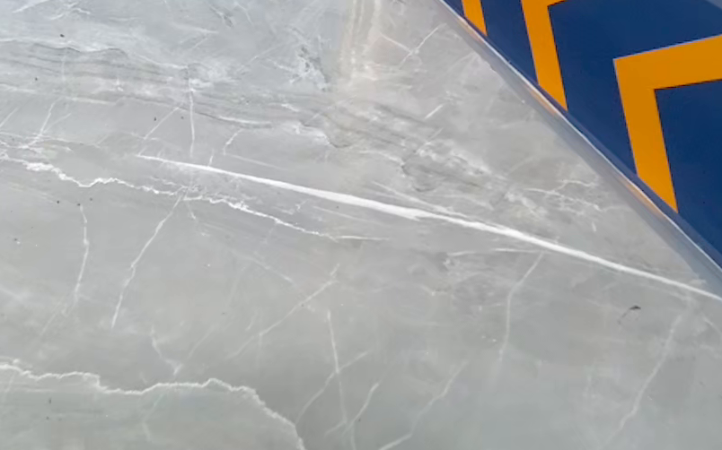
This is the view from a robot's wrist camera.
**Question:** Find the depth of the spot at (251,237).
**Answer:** 0.237 m

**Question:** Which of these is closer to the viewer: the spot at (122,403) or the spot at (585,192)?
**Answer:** the spot at (122,403)

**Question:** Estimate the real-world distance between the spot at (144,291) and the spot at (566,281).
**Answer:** 0.158 m

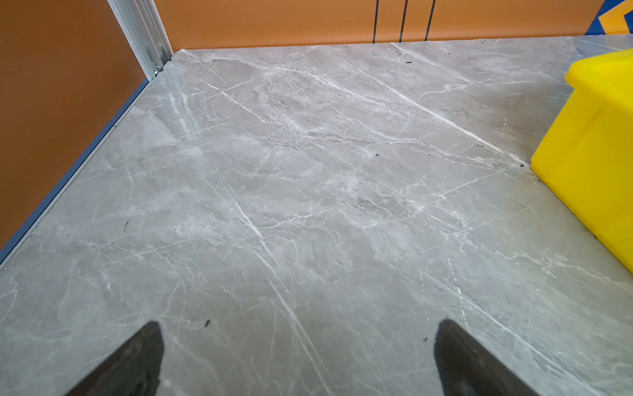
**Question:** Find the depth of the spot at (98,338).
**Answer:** 0.167 m

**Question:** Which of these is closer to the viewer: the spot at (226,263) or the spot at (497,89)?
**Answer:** the spot at (226,263)

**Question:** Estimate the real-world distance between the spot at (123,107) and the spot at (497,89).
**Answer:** 0.475 m

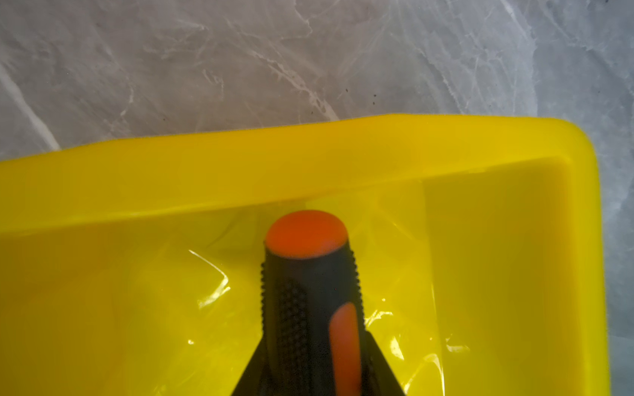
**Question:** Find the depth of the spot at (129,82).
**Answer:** 0.123 m

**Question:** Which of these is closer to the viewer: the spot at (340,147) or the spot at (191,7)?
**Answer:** the spot at (340,147)

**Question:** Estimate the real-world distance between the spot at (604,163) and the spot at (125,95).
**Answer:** 0.284 m

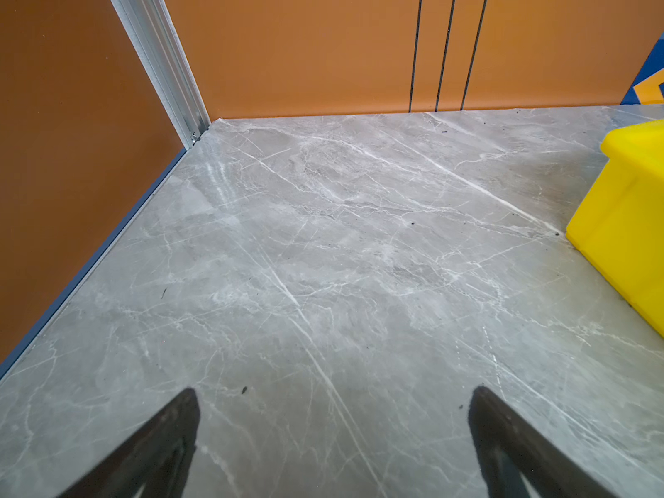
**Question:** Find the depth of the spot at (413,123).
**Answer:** 0.355 m

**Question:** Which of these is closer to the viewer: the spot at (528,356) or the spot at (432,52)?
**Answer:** the spot at (528,356)

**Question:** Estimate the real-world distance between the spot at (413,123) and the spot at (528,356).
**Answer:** 0.285 m

